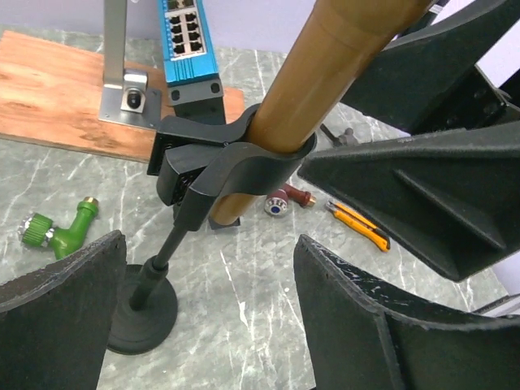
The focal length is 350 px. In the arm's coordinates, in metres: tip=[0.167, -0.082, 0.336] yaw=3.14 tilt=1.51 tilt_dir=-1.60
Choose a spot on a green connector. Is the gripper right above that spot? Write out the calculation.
Green connector: at (39, 233)
Where the gripper would land: (116, 367)
Error right in the image ≈ -0.118 m
Error up in the image ≈ 0.132 m
Image right, in the arm's axes = (cos(yaw), sin(yaw)) = (cos(3.14), sin(3.14)) = (-1.000, 0.002)
Image up, in the arm's axes = (-sin(yaw), cos(yaw)) = (-0.002, -1.000)
Move = error right × image right + error up × image up = -0.118 × (-1.000, 0.002) + 0.132 × (-0.002, -1.000) = (0.118, -0.132) m
New position = tip + move = (0.167, -0.082) + (0.118, -0.132) = (0.285, -0.214) m
Length of the move = √(0.118² + (-0.132)²) = 0.177 m
Lined up (within 0.02 m)? 0.177 ≥ 0.02, so no
